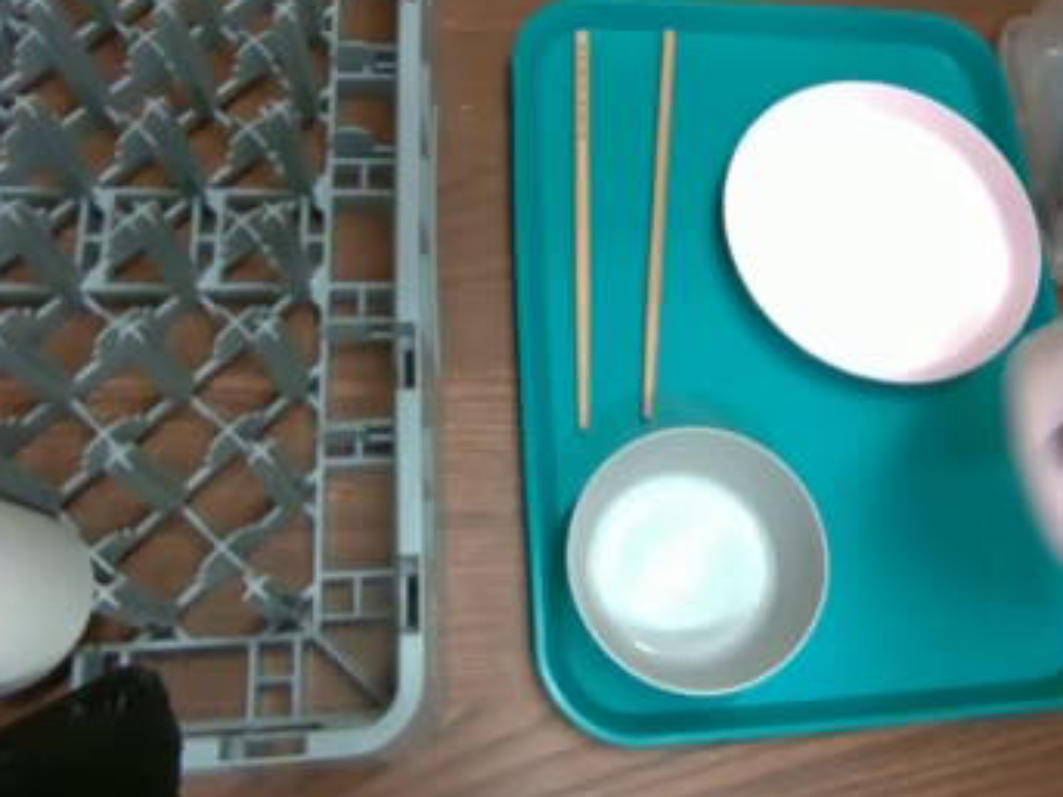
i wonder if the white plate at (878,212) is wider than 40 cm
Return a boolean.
False

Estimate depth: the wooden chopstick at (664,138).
57.4 cm

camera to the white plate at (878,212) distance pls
58.2 cm

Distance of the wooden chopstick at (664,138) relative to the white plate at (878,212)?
13.0 cm

